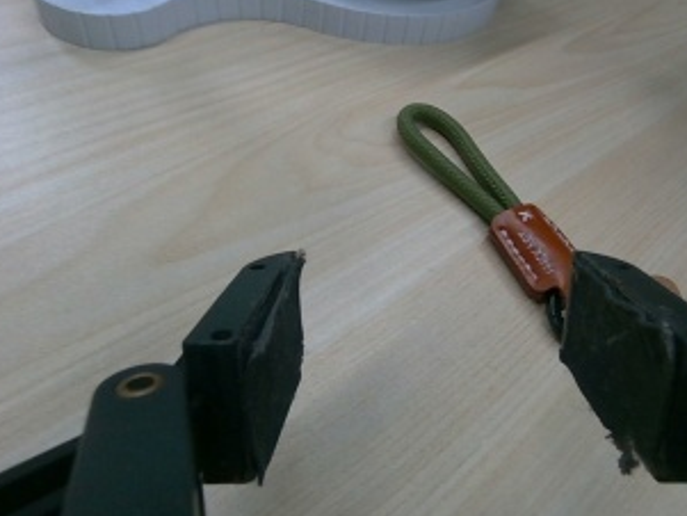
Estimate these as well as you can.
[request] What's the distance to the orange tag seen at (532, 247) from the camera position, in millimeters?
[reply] 162
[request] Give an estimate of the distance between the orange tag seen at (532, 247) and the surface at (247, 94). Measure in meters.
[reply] 0.130
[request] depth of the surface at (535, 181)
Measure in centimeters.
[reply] 19.8
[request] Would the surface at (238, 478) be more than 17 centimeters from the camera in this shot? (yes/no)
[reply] no
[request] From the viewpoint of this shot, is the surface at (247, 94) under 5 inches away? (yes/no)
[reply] no
